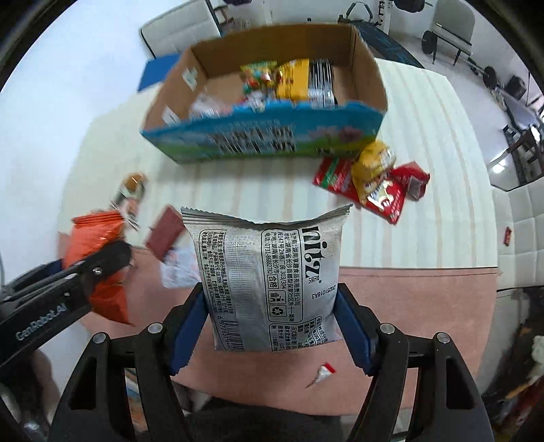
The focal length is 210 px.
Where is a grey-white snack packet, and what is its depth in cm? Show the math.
Location: (269, 279)
Opposite edges: (201, 280), (338, 279)
Size in pixels = √((338 - 201)² + (280 - 279)²) = 137 px
Actual size ≈ 6.9 cm
Distance = focal length × actual size / size in pixels = 210 × 6.9 / 137 = 10.6 cm
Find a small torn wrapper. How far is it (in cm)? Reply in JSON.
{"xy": [321, 371], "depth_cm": 22.2}
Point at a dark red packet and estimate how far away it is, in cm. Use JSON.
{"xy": [165, 235], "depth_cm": 31.8}
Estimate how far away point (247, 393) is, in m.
0.25
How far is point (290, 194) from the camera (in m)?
0.31
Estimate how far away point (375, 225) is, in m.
0.28
